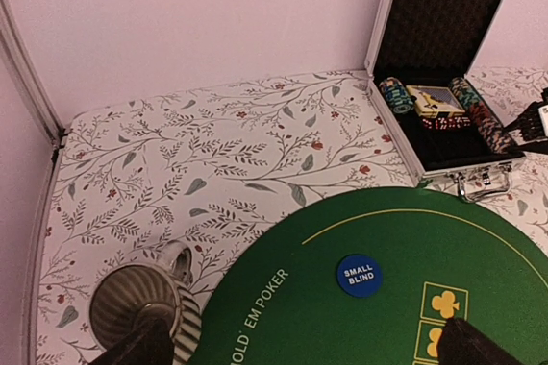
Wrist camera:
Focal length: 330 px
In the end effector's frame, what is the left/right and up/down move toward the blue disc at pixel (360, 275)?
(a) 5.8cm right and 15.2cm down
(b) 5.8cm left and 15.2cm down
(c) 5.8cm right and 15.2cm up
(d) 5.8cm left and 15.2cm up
(a) 5.8cm right and 15.2cm down

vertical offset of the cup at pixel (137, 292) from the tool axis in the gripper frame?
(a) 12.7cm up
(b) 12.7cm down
(b) 12.7cm down

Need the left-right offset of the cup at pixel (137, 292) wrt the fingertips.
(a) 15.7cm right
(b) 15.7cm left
(b) 15.7cm left

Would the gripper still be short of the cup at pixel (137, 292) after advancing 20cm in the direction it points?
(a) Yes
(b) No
(b) No

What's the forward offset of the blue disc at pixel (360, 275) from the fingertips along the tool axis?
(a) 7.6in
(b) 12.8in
(a) 7.6in

